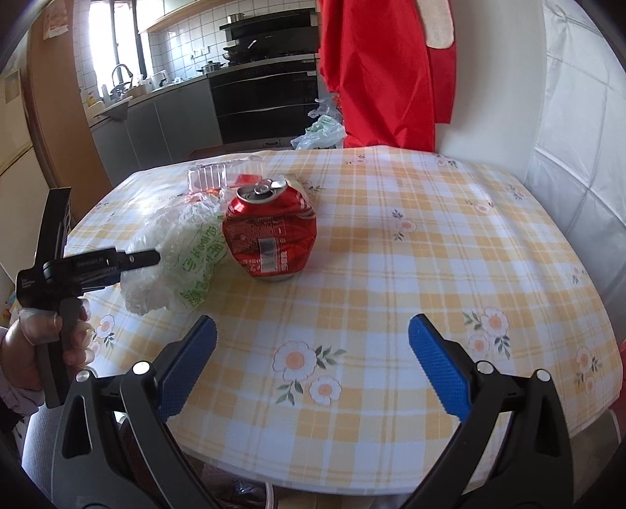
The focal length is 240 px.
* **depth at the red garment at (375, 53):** 350 millimetres
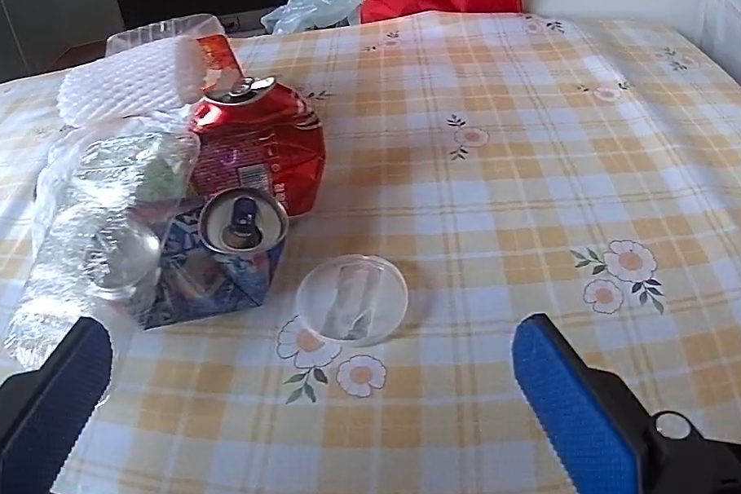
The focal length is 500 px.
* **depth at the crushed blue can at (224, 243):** 301 millimetres
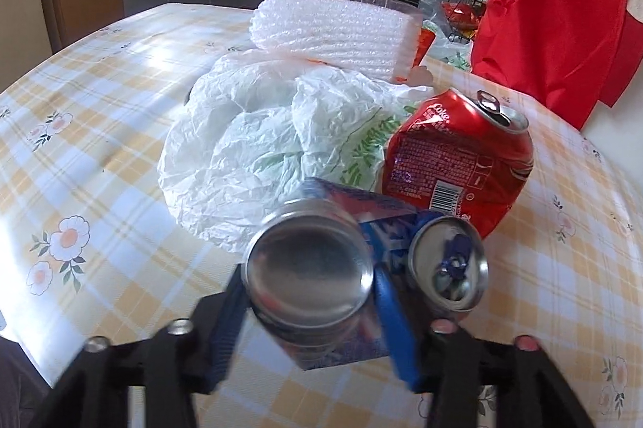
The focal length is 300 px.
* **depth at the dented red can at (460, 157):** 153 millimetres
